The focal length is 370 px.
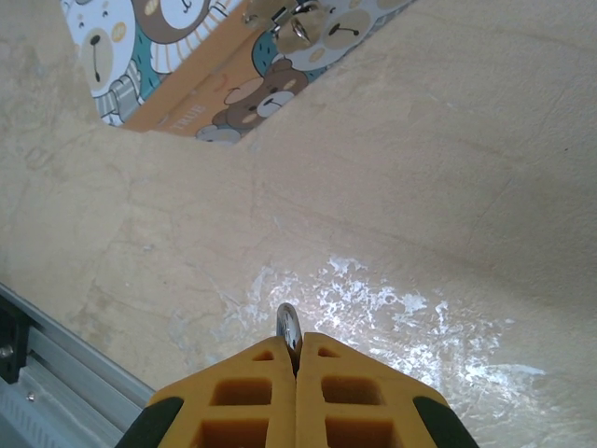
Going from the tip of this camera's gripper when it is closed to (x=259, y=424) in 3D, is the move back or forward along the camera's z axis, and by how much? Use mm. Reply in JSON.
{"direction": "back", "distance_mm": 35}

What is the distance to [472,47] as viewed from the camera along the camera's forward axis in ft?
0.49

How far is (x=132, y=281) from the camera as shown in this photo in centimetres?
26.5

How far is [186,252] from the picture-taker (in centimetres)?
23.7

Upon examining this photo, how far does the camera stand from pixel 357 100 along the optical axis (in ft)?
0.57

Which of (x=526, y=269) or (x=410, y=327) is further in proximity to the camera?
(x=410, y=327)

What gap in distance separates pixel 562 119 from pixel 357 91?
84 millimetres

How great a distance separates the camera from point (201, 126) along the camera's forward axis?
18.0 cm

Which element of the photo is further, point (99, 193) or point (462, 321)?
point (99, 193)

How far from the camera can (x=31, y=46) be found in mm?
327

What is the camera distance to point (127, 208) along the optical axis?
0.27 metres

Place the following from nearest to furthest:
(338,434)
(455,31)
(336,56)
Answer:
(338,434) < (455,31) < (336,56)

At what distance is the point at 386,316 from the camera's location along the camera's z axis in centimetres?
17.1

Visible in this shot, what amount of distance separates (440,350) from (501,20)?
0.14 meters

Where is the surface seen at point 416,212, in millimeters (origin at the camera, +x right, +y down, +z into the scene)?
(53, -4, 163)

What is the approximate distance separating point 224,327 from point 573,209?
18.3cm

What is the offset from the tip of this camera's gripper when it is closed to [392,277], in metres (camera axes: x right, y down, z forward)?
(0.044, -0.008, 0.076)

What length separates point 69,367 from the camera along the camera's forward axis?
1.032ft

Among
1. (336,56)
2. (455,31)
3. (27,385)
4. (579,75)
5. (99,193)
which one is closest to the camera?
(579,75)

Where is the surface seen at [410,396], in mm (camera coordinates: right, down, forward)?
(20, 31, 64)

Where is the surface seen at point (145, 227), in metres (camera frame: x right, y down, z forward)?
(-0.106, 0.004, 0.257)

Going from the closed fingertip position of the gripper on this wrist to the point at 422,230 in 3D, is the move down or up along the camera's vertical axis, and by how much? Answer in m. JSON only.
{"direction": "up", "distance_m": 0.030}

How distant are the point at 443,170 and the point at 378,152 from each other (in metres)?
0.03

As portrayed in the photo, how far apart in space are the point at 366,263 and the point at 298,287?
4.1 cm

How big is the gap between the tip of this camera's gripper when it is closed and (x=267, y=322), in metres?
0.12

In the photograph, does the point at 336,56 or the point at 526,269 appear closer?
the point at 526,269

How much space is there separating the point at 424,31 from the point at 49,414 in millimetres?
416
